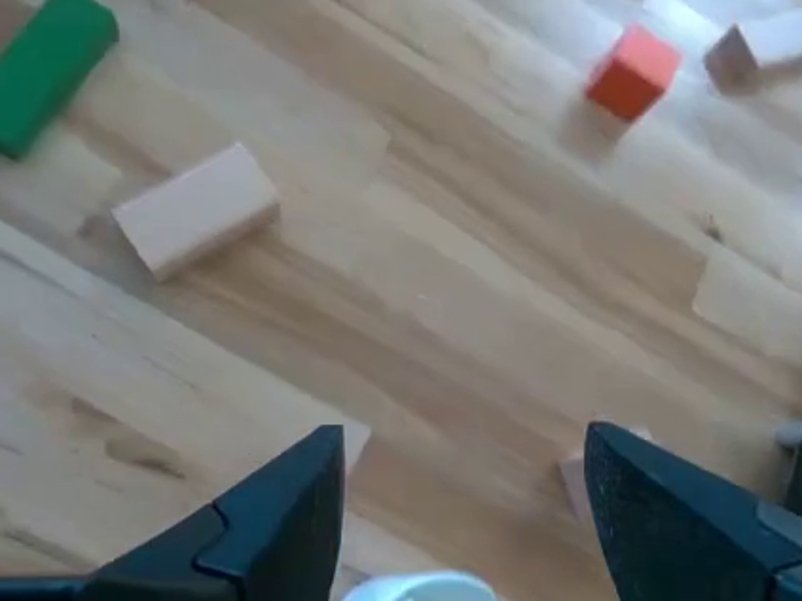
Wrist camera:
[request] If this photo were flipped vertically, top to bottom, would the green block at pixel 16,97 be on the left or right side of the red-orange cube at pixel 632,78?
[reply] Left
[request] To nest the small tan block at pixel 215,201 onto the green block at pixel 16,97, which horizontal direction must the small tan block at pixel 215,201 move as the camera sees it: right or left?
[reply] Left
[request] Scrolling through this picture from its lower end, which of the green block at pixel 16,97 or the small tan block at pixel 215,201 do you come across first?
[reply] The small tan block
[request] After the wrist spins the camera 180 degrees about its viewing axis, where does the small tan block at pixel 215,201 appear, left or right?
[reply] Right
